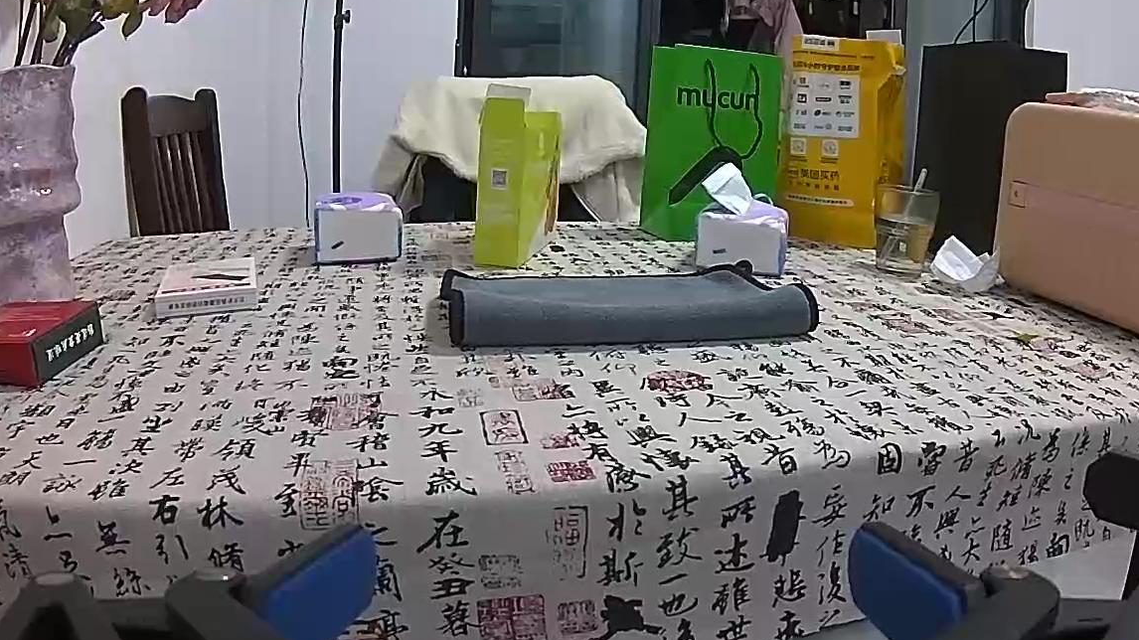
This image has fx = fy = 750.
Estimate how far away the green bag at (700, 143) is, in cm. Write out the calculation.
Actual size ~ 18.5 cm
Opposite edges: (647, 140), (777, 149)
Apparent size = sqrt((777 - 647)**2 + (149 - 140)**2) = 130 px
Distance from the camera = focal length * actual size / apparent size = 750 * 18.5 / 130 = 106.7 cm
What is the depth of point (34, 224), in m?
0.540
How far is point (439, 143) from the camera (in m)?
1.660
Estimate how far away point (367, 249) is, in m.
0.798
